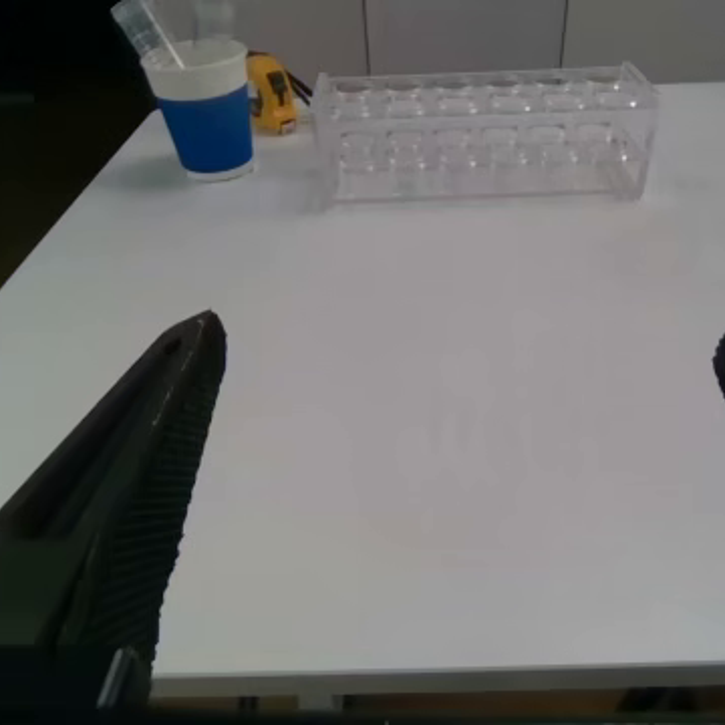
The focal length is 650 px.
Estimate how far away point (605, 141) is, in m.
0.462
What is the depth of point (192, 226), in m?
0.470
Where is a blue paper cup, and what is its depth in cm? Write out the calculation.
Location: (200, 91)
Edge pixels: (193, 42), (204, 180)
Span in the image = √((204 - 193)² + (180 - 42)²) = 138 px
Physical span ≈ 10.1 cm
Depth = focal length × physical span / span in the image = 650 × 10.1 / 138 = 47.6 cm
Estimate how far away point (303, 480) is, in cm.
28.8
